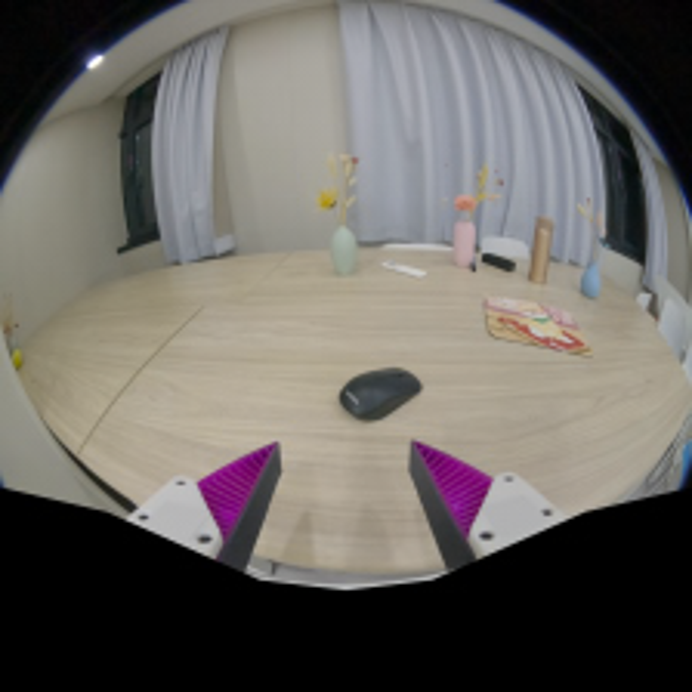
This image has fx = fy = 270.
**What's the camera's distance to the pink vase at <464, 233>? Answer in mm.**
710

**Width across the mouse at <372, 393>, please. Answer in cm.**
4.8

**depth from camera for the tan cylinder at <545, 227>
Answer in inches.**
22.6

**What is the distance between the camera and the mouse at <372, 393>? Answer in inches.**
12.1

